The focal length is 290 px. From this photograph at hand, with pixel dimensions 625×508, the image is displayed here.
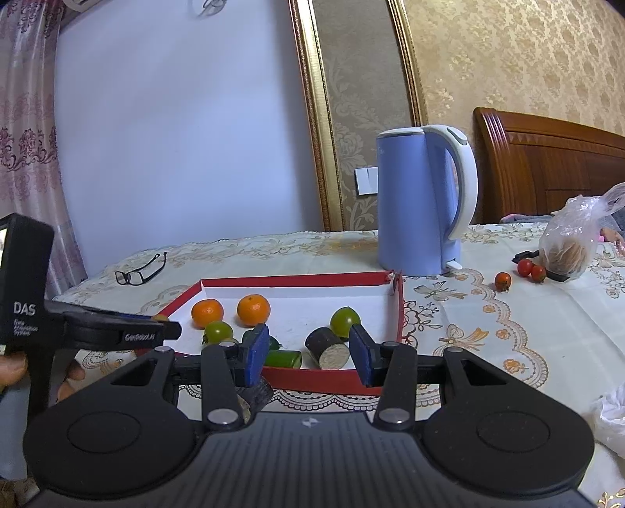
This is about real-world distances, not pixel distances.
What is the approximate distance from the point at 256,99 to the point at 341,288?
86.2 cm

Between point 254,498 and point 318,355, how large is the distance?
0.232 metres

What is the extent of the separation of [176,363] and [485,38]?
1397mm

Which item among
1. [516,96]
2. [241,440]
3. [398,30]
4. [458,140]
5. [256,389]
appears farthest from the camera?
[516,96]

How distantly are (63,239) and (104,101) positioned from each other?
69.6 centimetres

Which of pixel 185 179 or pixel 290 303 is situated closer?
pixel 290 303

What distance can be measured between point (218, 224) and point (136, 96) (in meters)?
0.685

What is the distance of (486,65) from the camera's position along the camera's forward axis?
2.666 ft

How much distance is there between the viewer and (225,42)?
2.825 ft

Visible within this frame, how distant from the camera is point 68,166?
3.304 ft

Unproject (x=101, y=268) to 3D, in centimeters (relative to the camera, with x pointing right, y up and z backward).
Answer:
(-101.9, -3.7, -116.7)

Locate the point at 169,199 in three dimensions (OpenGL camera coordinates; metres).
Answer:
(-0.566, 0.250, -1.070)

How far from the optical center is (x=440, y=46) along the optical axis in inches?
31.68

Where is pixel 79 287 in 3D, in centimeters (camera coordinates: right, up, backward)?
(-64.6, -7.6, -63.3)

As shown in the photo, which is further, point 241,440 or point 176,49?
point 176,49

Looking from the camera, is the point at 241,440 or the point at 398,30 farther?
the point at 398,30

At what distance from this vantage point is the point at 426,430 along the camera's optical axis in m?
0.050

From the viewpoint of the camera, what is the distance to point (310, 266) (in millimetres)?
545

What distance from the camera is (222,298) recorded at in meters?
0.458

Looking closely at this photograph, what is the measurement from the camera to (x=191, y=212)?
1.086 metres

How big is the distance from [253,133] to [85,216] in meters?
0.914

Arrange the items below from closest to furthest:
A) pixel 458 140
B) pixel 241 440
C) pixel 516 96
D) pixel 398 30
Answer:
1. pixel 241 440
2. pixel 458 140
3. pixel 398 30
4. pixel 516 96

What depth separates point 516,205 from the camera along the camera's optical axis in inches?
33.61
